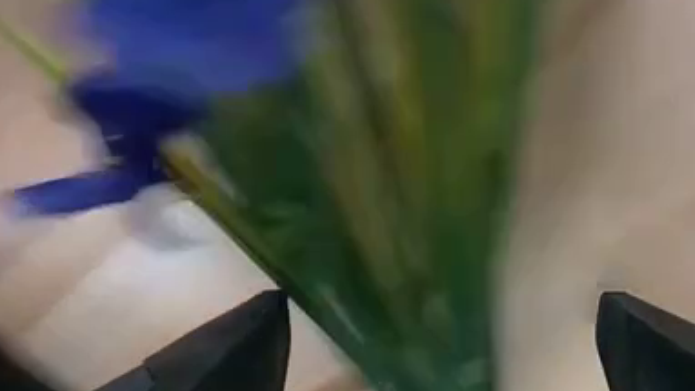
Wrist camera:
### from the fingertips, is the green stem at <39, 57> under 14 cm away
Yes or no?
yes

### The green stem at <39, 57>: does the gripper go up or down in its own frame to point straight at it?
up

